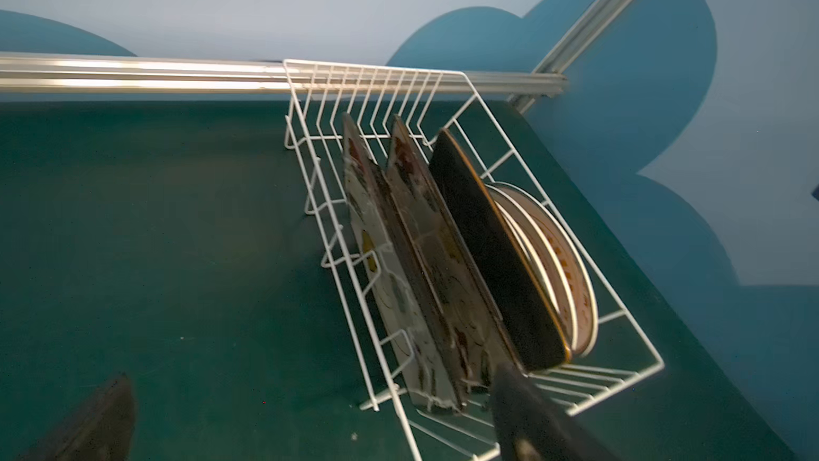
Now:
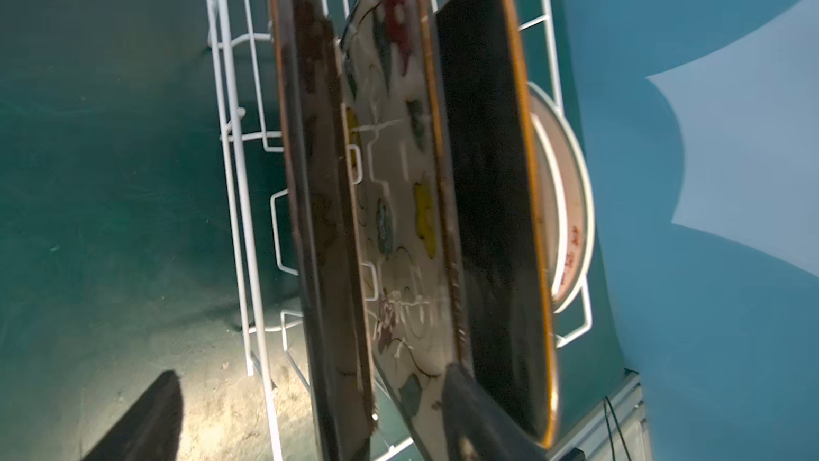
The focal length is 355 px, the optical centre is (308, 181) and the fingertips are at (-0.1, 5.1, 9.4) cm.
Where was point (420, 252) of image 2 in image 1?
[458, 268]
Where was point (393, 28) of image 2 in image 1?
[407, 166]
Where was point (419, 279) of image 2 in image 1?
[467, 294]
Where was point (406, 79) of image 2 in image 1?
[419, 185]
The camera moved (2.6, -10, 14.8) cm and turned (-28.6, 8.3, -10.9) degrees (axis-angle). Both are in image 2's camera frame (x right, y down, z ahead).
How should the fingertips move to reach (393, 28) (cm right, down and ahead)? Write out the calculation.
Match in image 1: (407, 166)
Lens distortion: small, but non-square pixels can throw off triangulation
Depth by eye: about 14.9 cm
Right of the camera: about 3.6 cm
Down from the camera: about -6.0 cm
Offset = (right, down, depth) - fingertips = (3.6, -6.0, 14.9) - (-0.1, 5.1, 9.4) = (3.7, -11.1, 5.5) cm
Would closing now pinch that exact spot? no
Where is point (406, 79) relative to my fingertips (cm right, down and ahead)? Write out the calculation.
Match in image 1: (419, 185)
Lens distortion: small, but non-square pixels can throw off triangulation
Depth by eye: about 14.7 cm
Right of the camera: about 4.0 cm
Down from the camera: about -3.9 cm
Offset = (right, down, depth) - fingertips = (4.0, -3.9, 14.7) - (-0.1, 5.1, 9.4) = (4.1, -9.0, 5.3) cm
Would closing now pinch that exact spot? no
